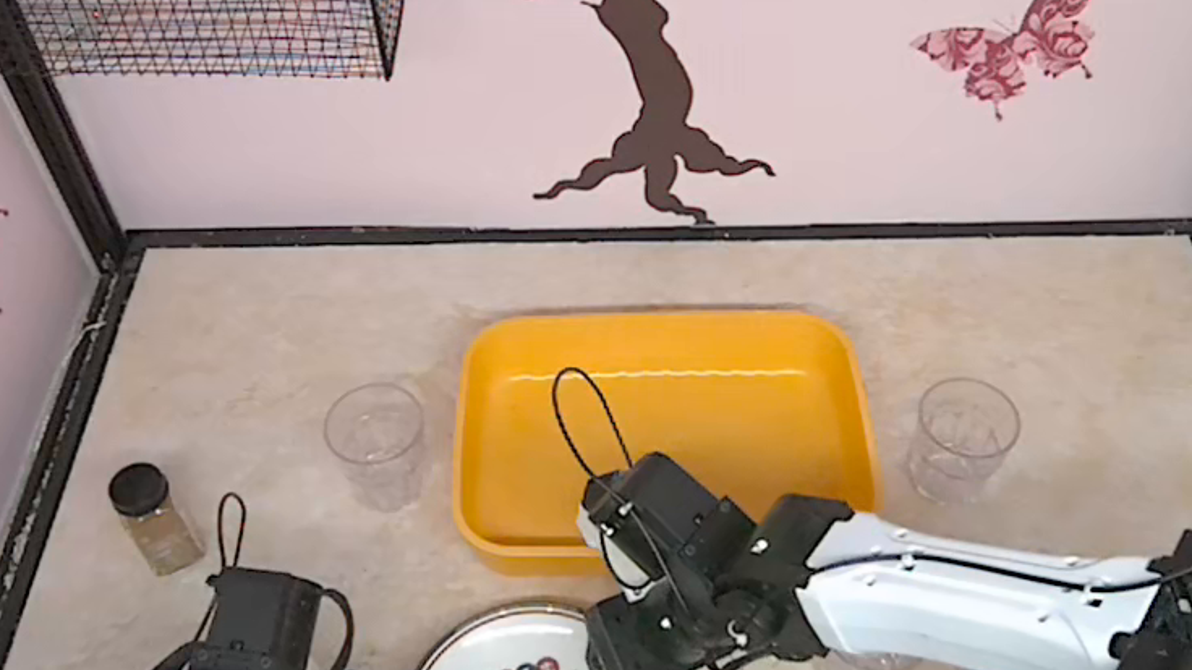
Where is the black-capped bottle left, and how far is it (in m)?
(162, 538), 0.940 m
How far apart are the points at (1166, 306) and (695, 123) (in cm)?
50.9
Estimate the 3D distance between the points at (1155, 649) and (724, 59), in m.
0.776
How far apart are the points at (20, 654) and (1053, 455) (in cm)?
90.1
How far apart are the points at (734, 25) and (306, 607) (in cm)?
67.1
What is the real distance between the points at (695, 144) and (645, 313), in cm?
18.2
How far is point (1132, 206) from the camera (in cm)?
127.2
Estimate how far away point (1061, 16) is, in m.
1.103
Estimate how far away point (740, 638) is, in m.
0.656
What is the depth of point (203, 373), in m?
1.138
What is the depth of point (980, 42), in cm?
113.3
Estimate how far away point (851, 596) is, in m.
0.601
